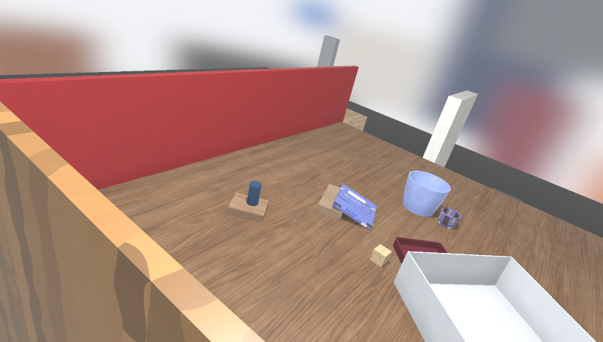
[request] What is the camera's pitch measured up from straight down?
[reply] Approximately 63 deg
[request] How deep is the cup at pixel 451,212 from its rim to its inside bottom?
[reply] Approximately 3.8 cm
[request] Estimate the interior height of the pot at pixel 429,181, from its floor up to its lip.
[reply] Approximately 9.0 cm
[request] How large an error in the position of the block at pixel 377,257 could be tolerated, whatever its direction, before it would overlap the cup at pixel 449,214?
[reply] Approximately 27.9 cm
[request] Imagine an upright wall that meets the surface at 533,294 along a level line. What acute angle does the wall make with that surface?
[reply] Approximately 0 deg
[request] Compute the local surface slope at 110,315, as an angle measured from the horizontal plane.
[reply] Approximately 90 deg
